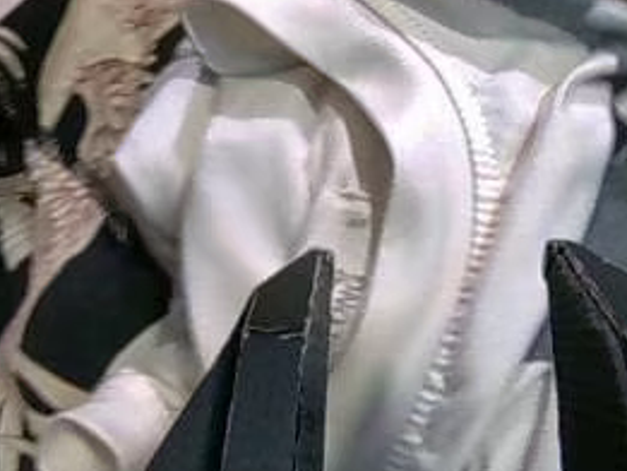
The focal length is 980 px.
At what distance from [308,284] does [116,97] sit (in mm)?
245

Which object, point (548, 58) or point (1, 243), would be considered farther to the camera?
point (1, 243)

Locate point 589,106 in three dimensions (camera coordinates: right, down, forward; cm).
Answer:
(5.4, -2.5, 19.0)

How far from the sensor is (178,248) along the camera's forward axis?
23.1cm

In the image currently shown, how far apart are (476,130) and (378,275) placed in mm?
35

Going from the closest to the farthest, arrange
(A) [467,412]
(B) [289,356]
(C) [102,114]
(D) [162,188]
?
(B) [289,356] < (A) [467,412] < (D) [162,188] < (C) [102,114]

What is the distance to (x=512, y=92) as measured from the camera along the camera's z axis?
0.637 feet

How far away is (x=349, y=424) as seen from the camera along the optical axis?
18.5 centimetres

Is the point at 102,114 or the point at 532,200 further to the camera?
the point at 102,114

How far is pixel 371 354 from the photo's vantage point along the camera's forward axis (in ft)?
0.608

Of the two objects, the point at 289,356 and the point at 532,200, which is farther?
the point at 532,200

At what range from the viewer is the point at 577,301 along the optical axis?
0.329 feet

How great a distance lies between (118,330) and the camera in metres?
0.265

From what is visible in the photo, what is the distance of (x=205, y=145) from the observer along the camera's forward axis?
22.6cm

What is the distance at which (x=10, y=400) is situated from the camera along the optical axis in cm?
28.3

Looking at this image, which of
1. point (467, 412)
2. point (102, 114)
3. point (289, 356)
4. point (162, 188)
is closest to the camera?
point (289, 356)

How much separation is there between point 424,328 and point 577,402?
0.275ft

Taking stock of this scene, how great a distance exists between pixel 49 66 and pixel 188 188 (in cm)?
13.8

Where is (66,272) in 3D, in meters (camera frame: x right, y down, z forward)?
(-0.072, 0.011, 0.288)

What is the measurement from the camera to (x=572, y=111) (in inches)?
7.46

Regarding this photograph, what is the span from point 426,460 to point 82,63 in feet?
0.711

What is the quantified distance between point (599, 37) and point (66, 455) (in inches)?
5.93

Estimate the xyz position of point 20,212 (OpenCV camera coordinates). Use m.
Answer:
(-0.101, -0.008, 0.337)
